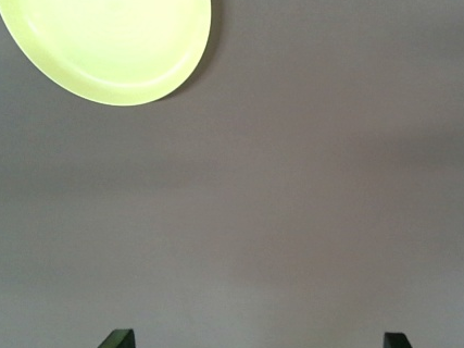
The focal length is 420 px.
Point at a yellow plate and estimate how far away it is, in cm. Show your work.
Position in the image: (104, 5)
Endpoints: (2, 16), (210, 16)
Size in the image = 210 - 2 = 208 px
True size ~ 18.1 cm
Distance = focal length * true size / size in the image = 420 * 18.1 / 208 = 36.5 cm
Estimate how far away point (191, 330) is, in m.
0.569
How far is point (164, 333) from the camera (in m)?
0.574
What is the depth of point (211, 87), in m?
0.402
